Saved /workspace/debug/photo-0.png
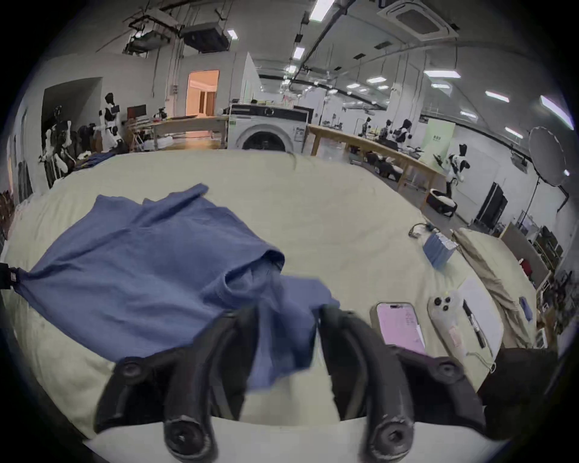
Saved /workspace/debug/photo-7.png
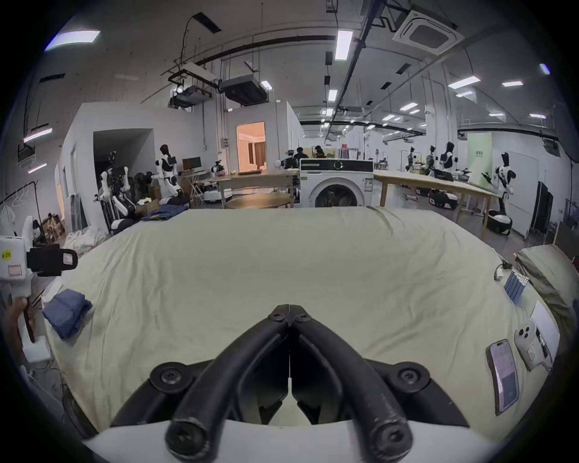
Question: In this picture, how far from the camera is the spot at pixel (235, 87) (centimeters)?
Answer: It's 370.2 centimetres away.

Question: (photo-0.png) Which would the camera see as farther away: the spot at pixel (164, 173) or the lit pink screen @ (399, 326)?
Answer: The spot at pixel (164, 173).

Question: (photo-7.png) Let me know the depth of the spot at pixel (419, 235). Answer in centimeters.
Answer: About 54.1 centimetres.

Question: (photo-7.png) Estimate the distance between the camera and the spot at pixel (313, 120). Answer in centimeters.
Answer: That's 677.7 centimetres.

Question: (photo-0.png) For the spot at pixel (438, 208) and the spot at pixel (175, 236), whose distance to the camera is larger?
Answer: That's the spot at pixel (438, 208).

